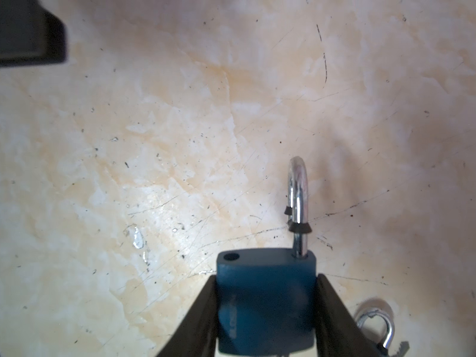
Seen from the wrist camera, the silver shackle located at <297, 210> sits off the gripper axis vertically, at 3.4 cm up.
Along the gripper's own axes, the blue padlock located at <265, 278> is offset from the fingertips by 0.2 cm right, 1.4 cm up and 0.5 cm back.
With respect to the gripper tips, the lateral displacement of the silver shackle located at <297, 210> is 1.7 cm right.
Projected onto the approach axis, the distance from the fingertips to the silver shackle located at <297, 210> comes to 1.1 cm.
